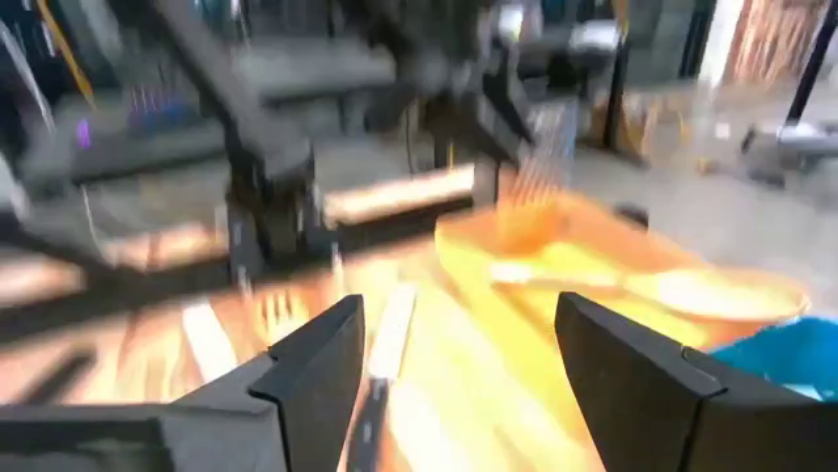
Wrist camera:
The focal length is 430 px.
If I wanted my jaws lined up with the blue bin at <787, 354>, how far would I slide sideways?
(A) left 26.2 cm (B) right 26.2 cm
B
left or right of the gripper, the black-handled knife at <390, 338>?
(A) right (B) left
B
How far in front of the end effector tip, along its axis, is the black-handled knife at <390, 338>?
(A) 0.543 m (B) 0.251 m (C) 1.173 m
B
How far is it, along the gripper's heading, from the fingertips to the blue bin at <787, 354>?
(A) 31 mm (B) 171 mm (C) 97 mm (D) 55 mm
B
